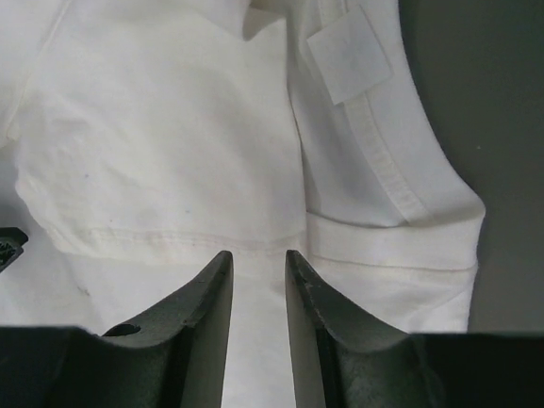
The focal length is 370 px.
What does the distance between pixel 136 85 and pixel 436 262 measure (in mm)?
172

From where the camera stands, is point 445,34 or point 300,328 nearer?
point 300,328

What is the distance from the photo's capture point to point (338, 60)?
0.153 m

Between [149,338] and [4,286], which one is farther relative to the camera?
[4,286]

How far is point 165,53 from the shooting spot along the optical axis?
18.1 cm

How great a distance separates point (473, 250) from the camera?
0.522 ft

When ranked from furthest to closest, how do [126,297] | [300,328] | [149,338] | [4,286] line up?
1. [4,286]
2. [126,297]
3. [300,328]
4. [149,338]

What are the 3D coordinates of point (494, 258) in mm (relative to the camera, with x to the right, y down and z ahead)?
(97, 24, 161)

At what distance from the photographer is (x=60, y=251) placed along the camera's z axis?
261mm

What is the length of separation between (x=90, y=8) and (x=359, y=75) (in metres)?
0.142

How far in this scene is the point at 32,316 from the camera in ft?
0.992

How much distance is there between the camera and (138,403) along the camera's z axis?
0.047 m

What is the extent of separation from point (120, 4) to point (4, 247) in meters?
0.162

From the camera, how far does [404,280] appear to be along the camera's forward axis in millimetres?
175

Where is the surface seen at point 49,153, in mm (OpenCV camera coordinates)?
(-141, -32, 231)

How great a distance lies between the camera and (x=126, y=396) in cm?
4.3

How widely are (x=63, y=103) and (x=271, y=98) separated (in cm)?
13.0

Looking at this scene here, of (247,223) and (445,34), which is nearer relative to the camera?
(445,34)

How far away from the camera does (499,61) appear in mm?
138

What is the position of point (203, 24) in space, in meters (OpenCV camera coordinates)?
(-0.032, -0.083, 0.169)

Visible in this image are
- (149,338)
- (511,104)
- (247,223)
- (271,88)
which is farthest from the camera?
(247,223)

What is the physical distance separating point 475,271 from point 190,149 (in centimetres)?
14.8

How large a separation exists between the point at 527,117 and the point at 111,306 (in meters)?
0.266
